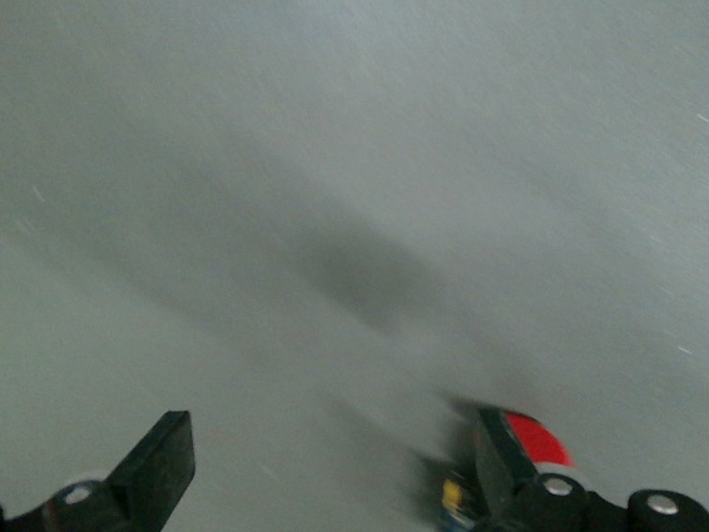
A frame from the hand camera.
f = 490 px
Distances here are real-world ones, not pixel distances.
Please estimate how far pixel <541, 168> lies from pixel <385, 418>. Around 134 mm.
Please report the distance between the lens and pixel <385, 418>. Around 234 mm.
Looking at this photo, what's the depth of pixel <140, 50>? Around 204 mm.
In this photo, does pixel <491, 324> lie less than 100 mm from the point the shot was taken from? No.
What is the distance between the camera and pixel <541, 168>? Around 185 mm.
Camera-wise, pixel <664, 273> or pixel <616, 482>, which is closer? Pixel <664, 273>.
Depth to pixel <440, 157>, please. Around 191 mm.
